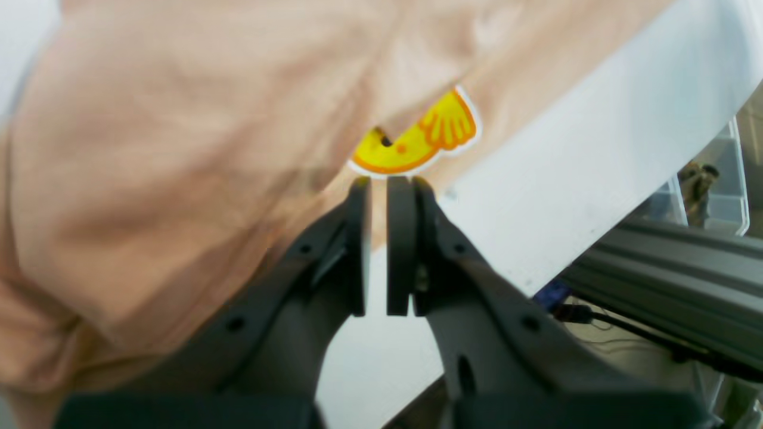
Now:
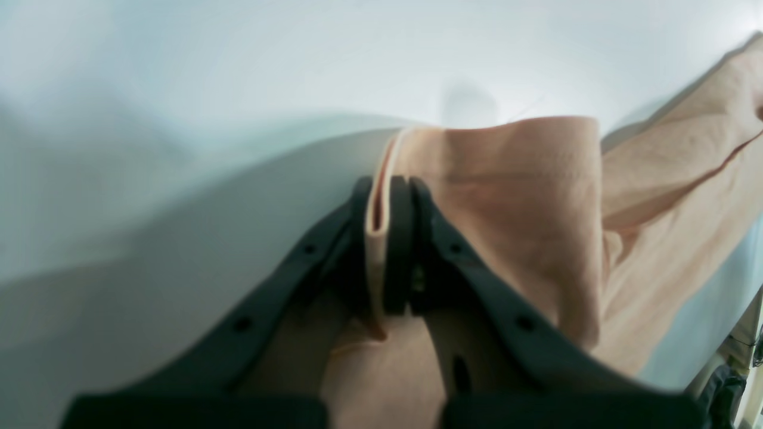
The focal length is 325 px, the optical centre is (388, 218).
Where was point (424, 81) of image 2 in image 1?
out of view
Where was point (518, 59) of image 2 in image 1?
out of view
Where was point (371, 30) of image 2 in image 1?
out of view
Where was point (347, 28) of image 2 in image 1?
out of view
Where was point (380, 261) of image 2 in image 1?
moved
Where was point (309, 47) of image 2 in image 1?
out of view
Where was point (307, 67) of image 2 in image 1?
out of view
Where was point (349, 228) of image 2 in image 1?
on the gripper
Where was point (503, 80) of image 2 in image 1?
out of view
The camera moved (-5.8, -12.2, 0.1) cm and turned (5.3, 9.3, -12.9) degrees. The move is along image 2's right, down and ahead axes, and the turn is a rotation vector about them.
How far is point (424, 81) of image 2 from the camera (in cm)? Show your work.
Match in image 1: out of view, so can't triangulate
Estimated depth ≈ 12.0 cm
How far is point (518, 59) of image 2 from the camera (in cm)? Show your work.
Match in image 1: out of view, so can't triangulate
Estimated depth ≈ 13.6 cm
